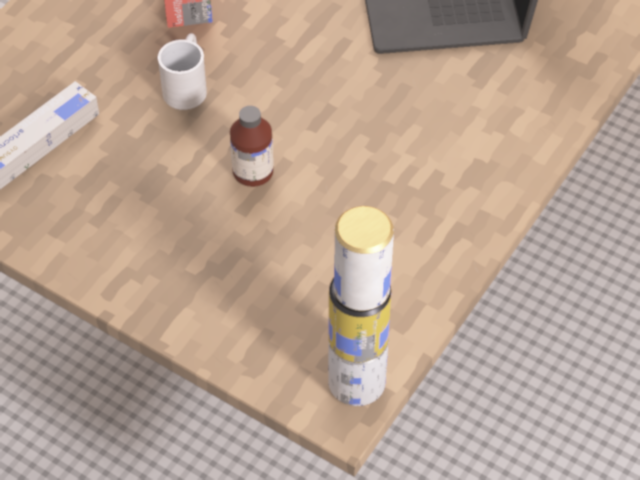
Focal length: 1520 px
The mug at [182, 73] sits 2.2 m from the camera.
From the viewpoint of this photo, the bottle at [251, 148] is 2.1 m away.
From the viewpoint of this photo, the can at [363, 257] is 1.7 m away.
The estimated depth of the spot at pixel [367, 10] from the camera is 2.4 m.
